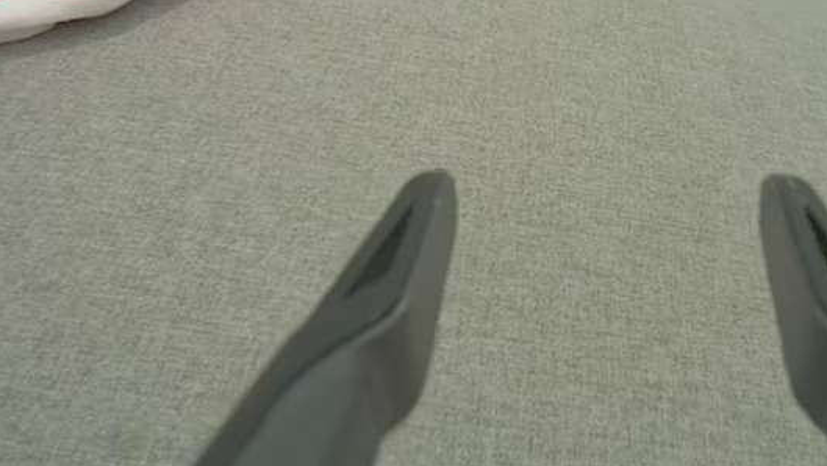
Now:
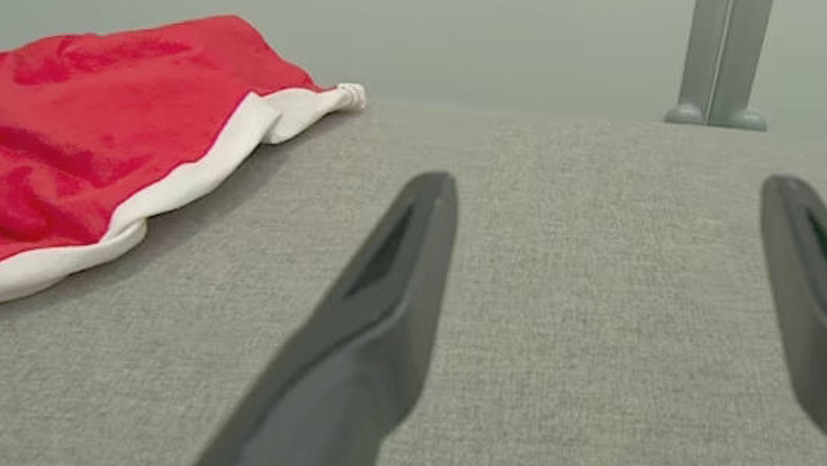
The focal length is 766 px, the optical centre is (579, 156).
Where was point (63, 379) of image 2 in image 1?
[56, 123]
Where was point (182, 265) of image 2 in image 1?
[174, 29]
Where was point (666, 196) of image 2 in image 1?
[666, 23]
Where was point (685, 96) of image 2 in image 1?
out of view
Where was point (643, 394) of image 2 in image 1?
[636, 196]
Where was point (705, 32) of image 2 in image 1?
out of view
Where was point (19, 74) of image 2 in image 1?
out of view
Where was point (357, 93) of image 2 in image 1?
out of view
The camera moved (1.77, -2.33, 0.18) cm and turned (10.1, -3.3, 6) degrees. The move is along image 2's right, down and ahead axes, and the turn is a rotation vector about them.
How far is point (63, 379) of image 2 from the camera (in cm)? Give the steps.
Same point in image 1: (56, 123)
Lens distortion: too large to triangulate
Estimated depth ~ 24.8 cm
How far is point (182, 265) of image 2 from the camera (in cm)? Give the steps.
Same point in image 1: (174, 29)
Lens distortion: small
With the camera's turn undone = (174, 29) rotated by (-10.1, 3.3, -6) degrees = (228, 206)
Parallax in y = 206 - 265 = -59 px
Pixels from centre = 206 - 156 = 50 px
Depth = (focal length * move down - pixels from centre * move ahead) / parallax = (766 * (-2.33) - 50 * 0.18) / (-59) = (-1784.78 - 9) / (-59) = -1793.78 / (-59) = 30.4 cm
